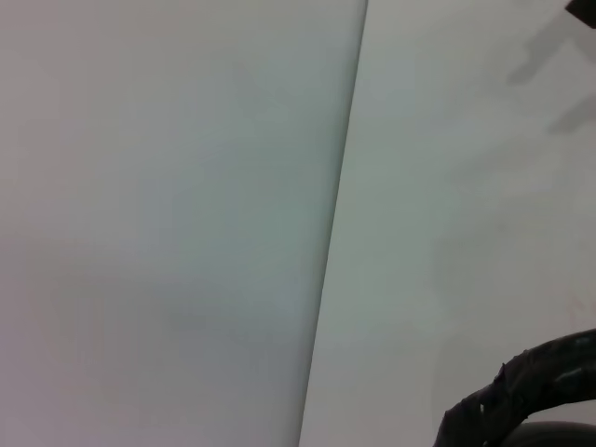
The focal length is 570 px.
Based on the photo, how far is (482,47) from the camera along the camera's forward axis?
0.441m

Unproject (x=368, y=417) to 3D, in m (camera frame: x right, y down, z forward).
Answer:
(0.051, 0.127, 0.379)

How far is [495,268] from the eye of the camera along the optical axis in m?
0.361

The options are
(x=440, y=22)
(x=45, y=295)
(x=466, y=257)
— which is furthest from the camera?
(x=440, y=22)

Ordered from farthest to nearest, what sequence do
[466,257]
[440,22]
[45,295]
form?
[440,22]
[466,257]
[45,295]

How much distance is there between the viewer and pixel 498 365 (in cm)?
33.6

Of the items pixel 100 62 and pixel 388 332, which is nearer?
pixel 100 62

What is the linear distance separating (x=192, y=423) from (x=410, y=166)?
0.244 meters

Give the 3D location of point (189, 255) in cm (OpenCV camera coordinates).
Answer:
(-6.4, 1.8, 35.3)

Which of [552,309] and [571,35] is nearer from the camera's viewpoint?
[552,309]

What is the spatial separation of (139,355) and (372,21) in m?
0.384

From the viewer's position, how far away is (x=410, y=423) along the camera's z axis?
1.174 ft

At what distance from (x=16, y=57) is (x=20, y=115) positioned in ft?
0.097

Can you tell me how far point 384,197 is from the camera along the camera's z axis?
445 mm

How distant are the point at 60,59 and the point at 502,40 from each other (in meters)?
0.313

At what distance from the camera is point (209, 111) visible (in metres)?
0.379

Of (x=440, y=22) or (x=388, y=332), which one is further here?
(x=440, y=22)

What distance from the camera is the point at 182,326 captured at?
34.4 cm

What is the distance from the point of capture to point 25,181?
28.1 cm

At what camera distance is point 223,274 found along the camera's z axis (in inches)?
14.69

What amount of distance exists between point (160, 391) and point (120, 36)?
0.206 meters

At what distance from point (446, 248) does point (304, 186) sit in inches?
4.79

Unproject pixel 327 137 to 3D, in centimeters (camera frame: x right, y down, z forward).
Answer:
(3.0, -7.5, 48.0)
